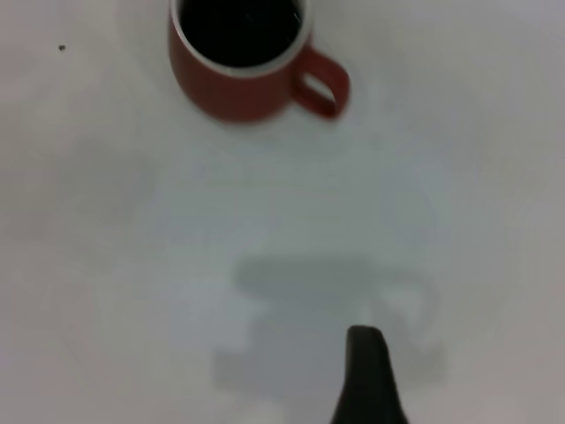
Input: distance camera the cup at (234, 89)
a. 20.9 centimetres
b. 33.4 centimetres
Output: b.
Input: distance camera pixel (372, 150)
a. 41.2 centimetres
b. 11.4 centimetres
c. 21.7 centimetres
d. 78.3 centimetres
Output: a.
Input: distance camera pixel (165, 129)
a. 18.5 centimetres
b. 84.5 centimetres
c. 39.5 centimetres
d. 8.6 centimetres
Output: c.
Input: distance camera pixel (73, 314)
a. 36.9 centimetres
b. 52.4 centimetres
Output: a.
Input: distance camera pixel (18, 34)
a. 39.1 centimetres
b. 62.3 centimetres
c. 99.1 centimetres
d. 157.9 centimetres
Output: a.
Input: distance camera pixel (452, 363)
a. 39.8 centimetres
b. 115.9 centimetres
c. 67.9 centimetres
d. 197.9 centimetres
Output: a.
